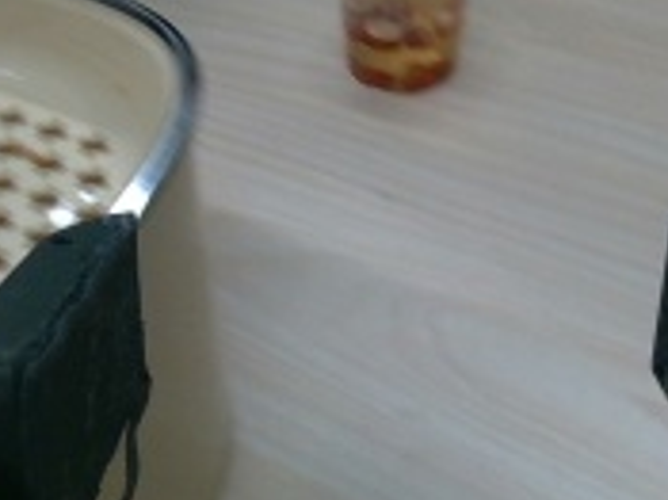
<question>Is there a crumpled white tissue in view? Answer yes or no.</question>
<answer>No.</answer>
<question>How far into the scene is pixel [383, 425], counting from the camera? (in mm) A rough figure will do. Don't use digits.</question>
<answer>Two hundred sixty millimetres.</answer>
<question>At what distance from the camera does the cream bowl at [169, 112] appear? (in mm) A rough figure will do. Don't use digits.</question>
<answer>One hundred sixty-two millimetres.</answer>
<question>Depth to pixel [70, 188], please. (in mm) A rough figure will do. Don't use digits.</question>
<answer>One hundred eighty-two millimetres.</answer>
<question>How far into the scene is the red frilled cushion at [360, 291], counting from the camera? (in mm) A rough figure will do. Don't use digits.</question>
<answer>No red frilled cushion visible.</answer>
